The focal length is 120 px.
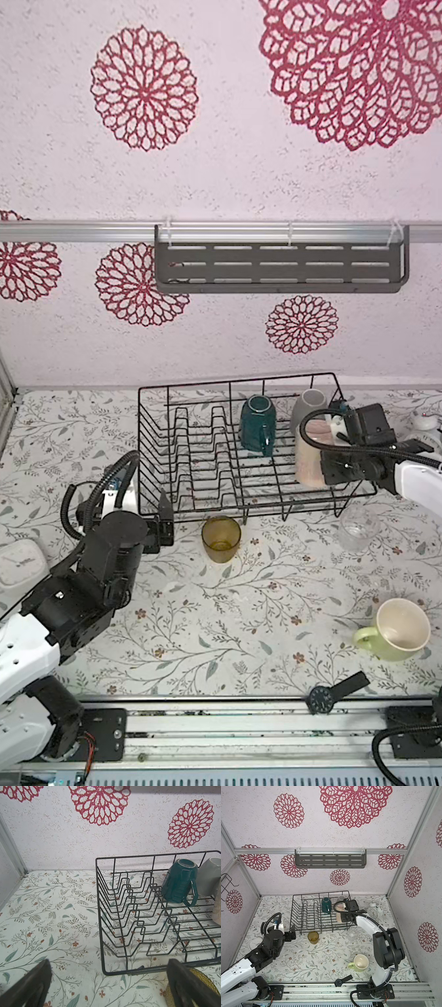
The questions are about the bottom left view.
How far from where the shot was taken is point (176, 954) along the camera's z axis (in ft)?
1.00

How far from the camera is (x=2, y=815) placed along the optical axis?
439 mm

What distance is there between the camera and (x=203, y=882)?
15.73 inches

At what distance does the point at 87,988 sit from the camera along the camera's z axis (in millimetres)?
264

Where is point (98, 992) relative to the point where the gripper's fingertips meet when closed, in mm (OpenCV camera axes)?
(-28, 137, 163)

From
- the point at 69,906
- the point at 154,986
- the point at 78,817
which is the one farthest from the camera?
the point at 78,817

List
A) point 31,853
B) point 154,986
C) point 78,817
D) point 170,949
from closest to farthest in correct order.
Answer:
point 154,986 → point 170,949 → point 78,817 → point 31,853

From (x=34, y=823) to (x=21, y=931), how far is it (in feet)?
1.18

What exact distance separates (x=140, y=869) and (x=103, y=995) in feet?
1.52

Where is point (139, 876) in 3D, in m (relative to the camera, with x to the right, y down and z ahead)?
(0.121, -0.081, 0.519)

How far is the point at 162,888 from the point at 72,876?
35.5 cm

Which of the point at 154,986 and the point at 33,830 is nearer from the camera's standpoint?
the point at 154,986

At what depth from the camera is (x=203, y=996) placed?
5.8 cm

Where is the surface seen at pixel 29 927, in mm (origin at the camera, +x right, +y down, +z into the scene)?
(-232, 84, 362)

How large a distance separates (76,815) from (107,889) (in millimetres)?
270

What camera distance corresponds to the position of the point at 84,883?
48.9 centimetres

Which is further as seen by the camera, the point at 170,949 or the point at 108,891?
the point at 108,891

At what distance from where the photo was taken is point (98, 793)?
15.90 inches

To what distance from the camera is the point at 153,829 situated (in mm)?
481

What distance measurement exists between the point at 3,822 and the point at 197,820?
2.359 feet

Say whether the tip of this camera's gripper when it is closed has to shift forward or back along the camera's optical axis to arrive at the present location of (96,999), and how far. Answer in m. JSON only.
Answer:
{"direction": "forward", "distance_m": 0.155}

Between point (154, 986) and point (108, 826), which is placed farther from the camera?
point (108, 826)

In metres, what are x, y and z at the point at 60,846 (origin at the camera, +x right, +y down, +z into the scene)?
(-0.206, -0.193, 0.515)

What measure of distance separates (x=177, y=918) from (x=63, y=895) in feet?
1.27

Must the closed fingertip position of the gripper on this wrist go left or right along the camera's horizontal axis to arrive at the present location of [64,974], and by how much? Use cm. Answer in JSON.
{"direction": "left", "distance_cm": 10.5}

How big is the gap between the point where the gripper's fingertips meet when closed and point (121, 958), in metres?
0.23

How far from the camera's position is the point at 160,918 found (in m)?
0.38
